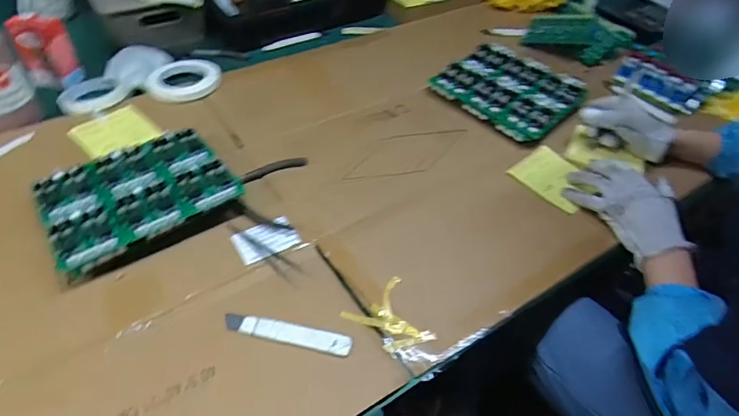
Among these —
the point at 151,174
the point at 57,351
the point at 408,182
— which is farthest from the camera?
the point at 408,182

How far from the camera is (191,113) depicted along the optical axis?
0.729 meters

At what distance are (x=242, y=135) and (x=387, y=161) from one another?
0.719 ft

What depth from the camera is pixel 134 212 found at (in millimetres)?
532

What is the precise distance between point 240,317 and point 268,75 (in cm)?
45.0

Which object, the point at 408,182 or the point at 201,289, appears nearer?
the point at 201,289

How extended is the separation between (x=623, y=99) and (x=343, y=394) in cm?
56.7

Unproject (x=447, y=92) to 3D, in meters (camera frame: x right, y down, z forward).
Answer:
(0.129, -0.191, 0.783)

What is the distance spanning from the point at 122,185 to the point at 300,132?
0.842ft

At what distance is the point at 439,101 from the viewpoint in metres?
0.788

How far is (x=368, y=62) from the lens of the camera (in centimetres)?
82.8

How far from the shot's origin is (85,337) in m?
0.480

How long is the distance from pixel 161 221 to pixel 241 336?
6.49 inches

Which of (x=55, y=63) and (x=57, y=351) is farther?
(x=55, y=63)

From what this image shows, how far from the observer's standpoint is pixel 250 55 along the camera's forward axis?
871mm

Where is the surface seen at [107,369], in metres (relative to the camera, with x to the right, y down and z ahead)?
(-0.252, 0.156, 0.454)

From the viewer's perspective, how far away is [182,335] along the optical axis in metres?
0.483

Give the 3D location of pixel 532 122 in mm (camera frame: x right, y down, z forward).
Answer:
(245, -129, 711)

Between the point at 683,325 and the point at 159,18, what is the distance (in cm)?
90.1

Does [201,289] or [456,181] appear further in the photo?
[456,181]

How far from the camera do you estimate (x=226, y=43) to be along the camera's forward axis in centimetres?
90.2

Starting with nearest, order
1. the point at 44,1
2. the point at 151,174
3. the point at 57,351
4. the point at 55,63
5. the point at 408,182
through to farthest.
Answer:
the point at 57,351 → the point at 151,174 → the point at 408,182 → the point at 55,63 → the point at 44,1

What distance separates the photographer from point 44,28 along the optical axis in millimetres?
722
